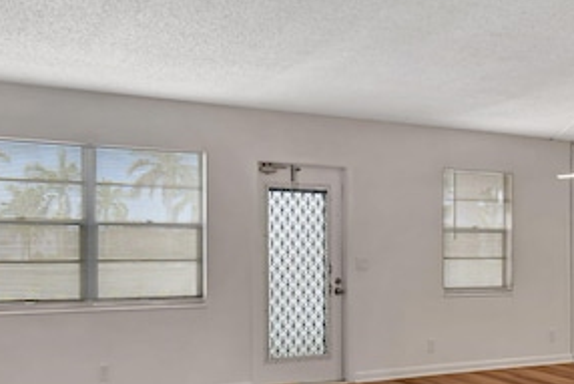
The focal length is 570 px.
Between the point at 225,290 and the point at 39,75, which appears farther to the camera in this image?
the point at 225,290

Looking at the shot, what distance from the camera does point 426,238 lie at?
6.04 m

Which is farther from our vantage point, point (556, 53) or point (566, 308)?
point (566, 308)

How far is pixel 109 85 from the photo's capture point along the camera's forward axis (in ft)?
14.6

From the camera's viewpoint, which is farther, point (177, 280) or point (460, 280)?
point (460, 280)

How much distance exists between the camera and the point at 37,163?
4432 millimetres

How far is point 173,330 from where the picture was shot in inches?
187

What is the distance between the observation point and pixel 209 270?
4.94 metres

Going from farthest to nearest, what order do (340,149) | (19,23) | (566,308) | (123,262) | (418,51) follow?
(566,308)
(340,149)
(123,262)
(418,51)
(19,23)

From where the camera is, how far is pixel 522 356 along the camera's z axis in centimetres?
641

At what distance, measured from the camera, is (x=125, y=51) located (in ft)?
12.0

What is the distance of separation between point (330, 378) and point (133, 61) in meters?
3.48

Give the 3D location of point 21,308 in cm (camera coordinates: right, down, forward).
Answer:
(-205, 90, 421)

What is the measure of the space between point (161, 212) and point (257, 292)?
3.78 feet

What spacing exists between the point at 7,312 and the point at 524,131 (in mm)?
5501

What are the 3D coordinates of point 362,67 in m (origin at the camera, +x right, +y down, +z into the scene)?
(0.51, -0.85, 4.08)

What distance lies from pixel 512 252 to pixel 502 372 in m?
1.34

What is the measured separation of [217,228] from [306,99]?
1.36 metres

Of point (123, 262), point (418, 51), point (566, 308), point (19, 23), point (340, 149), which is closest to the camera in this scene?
point (19, 23)

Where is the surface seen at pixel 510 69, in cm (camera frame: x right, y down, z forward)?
(157, -85, 416)

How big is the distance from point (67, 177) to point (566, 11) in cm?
363

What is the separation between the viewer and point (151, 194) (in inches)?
191

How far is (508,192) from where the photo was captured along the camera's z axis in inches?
260
